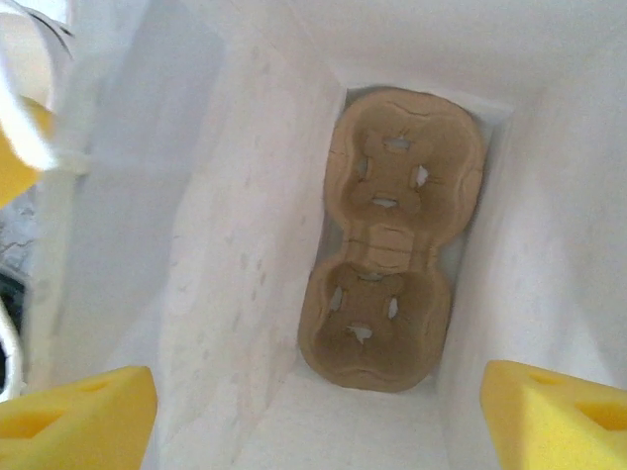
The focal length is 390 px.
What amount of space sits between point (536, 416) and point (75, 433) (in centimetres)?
8.3

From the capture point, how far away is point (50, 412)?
70mm

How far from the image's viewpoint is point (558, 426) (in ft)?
0.22

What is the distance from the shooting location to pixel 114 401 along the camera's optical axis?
0.08 meters

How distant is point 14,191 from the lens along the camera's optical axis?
100 mm

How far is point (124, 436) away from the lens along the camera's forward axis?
8.0 centimetres

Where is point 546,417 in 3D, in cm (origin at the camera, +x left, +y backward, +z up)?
(-4.2, -6.9, -3.3)

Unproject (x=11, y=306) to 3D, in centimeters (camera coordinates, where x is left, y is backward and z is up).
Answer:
(33.7, -42.8, -8.0)

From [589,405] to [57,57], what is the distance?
0.803ft

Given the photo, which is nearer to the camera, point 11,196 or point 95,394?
point 95,394

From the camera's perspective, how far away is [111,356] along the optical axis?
11.0 centimetres

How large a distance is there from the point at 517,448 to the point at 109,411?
0.272ft

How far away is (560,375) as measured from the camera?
0.262ft

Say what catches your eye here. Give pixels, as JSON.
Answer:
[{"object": "bag", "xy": [324, 424]}, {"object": "brown two-cup pulp carrier", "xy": [387, 245]}]

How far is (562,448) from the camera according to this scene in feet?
0.21

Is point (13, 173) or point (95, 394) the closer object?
point (95, 394)

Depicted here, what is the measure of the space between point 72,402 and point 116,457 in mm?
15
